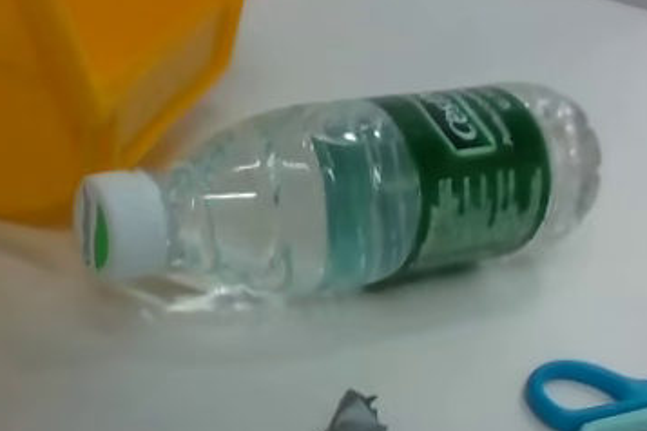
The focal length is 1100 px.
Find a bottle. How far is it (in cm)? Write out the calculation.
Pixel: (336, 196)
Endpoints: (329, 104), (347, 288)
Size in pixels = √((347 - 329)² + (288 - 104)²) = 185 px
True size ≈ 5.7 cm
Depth = focal length · true size / size in pixels = 1100 · 5.7 / 185 = 33.9 cm
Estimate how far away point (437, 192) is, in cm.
33.6
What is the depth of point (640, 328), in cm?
37.5
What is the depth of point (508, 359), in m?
0.350
